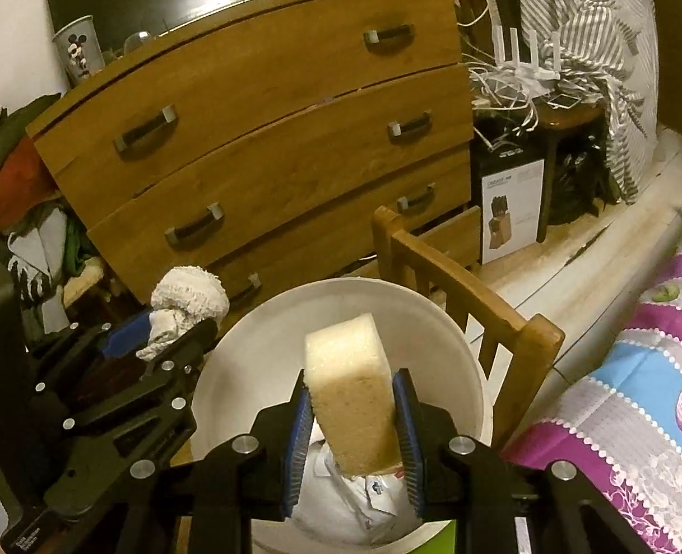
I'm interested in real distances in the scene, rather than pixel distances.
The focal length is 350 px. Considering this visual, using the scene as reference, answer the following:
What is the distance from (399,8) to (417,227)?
503 mm

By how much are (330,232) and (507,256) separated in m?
0.610

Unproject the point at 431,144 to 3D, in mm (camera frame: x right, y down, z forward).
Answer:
(189, -281, 674)

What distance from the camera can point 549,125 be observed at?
0.724 m

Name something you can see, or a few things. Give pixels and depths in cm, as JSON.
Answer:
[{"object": "yellow sponge", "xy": [352, 392], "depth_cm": 10.2}]

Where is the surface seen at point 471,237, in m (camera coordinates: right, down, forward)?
(0.351, -0.110, 0.887)

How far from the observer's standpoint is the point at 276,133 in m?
0.528

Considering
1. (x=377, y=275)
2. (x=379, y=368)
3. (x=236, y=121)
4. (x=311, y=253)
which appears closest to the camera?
(x=379, y=368)

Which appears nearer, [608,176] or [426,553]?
[426,553]

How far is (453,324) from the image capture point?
26.0cm

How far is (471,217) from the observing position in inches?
33.25

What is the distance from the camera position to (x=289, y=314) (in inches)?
13.54

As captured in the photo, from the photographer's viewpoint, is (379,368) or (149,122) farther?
(149,122)

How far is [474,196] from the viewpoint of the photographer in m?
0.835

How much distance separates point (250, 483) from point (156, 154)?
0.527 meters

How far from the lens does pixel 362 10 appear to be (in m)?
0.457

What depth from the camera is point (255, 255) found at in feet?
2.131

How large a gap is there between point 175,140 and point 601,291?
110.4 cm
